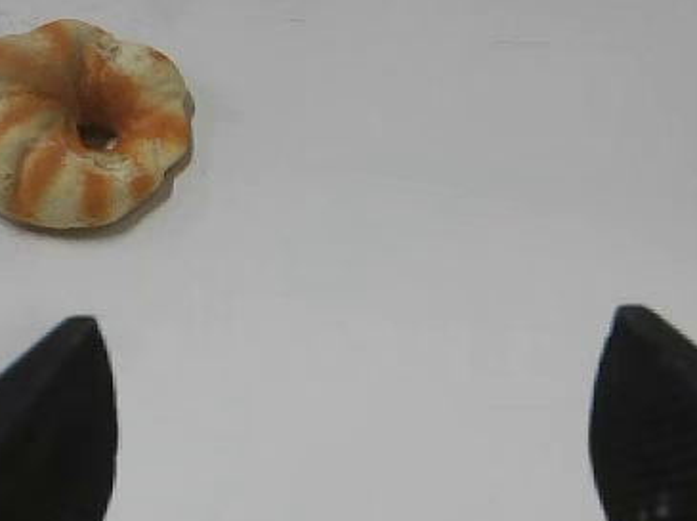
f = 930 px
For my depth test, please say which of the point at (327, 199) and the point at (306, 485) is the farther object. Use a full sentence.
Out of the point at (327, 199) and the point at (306, 485), the one further from the camera is the point at (327, 199).
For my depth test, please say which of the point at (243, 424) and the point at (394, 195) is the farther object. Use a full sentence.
Out of the point at (243, 424) and the point at (394, 195), the one further from the camera is the point at (394, 195).
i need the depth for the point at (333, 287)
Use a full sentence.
The depth at the point at (333, 287) is 39.7 centimetres.
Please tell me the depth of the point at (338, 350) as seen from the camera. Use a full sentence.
Along the camera's viewing axis, the point at (338, 350) is 38.1 centimetres out.
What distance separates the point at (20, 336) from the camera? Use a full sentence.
The depth at the point at (20, 336) is 39.1 centimetres.
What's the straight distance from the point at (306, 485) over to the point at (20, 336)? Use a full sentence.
In the real scene, the point at (306, 485) and the point at (20, 336) are separated by 13.6 centimetres, point to point.
